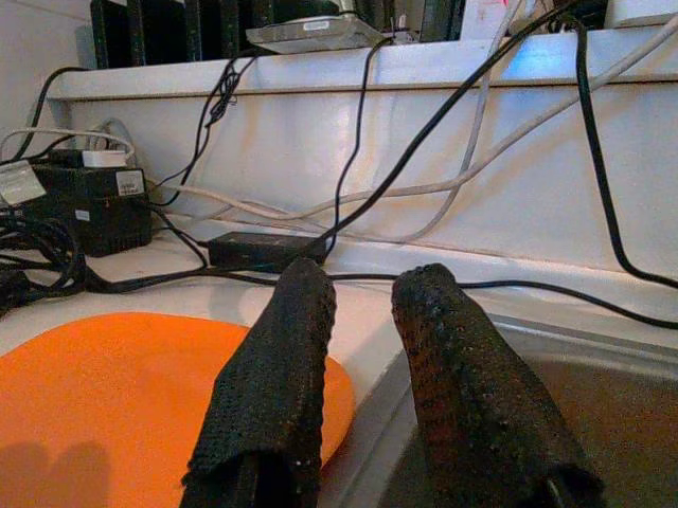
<question>How much more remote from the camera is the point at (x=126, y=392) than the point at (x=237, y=438)? In millimeters, please. Answer in JSON.</question>
<answer>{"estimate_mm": 199}</answer>
<question>Camera-to-point at (x=592, y=79) range? In millimeters, please. Answer in JSON.</question>
<answer>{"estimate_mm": 300}</answer>
<question>Of the point at (x=164, y=331) and the point at (x=121, y=260), which is a longer way from the camera? Answer in JSON.</question>
<answer>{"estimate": "point at (x=121, y=260)"}</answer>
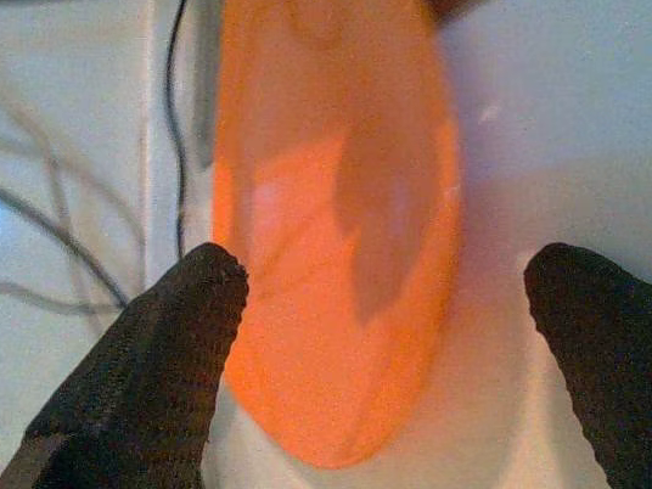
<question>How much more remote from the camera is the point at (x=372, y=133) than the point at (x=512, y=361)? In millimeters, please. Answer in JSON.</question>
<answer>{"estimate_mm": 51}</answer>
<question>Camera-to-point at (x=239, y=282) range? In millimeters, please. Answer in JSON.</question>
<answer>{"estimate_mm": 103}</answer>
<question>Of the point at (x=613, y=37) and the point at (x=314, y=482), which is a longer way from the camera? Answer in JSON.</question>
<answer>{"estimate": "point at (x=314, y=482)"}</answer>
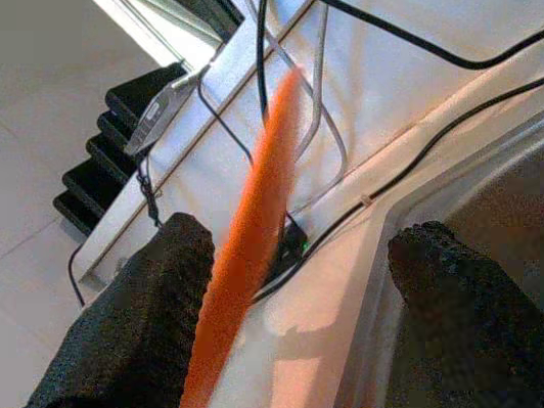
<question>Camera-to-point at (x=427, y=293) range? In millimeters, please. Answer in JSON.</question>
<answer>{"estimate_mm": 85}</answer>
<question>Of the point at (x=116, y=140) and the point at (x=337, y=196), which is a longer way from the camera? Answer in JSON.</question>
<answer>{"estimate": "point at (x=116, y=140)"}</answer>
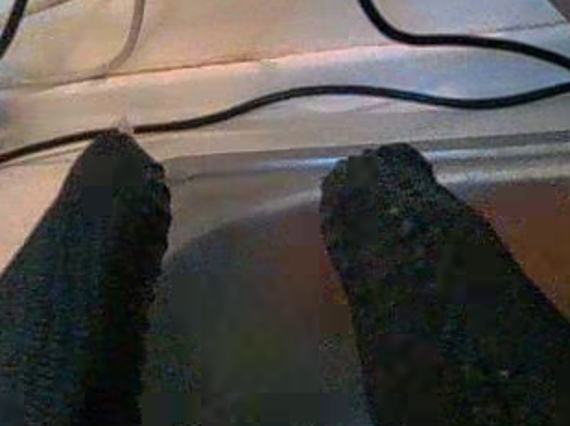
<question>Camera-to-point at (x=554, y=373) range? In millimeters, please. Answer in JSON.</question>
<answer>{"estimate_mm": 68}</answer>
<question>Of the point at (x=380, y=242) and the point at (x=130, y=21), which is a longer way from the camera? Answer in JSON.</question>
<answer>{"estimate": "point at (x=130, y=21)"}</answer>
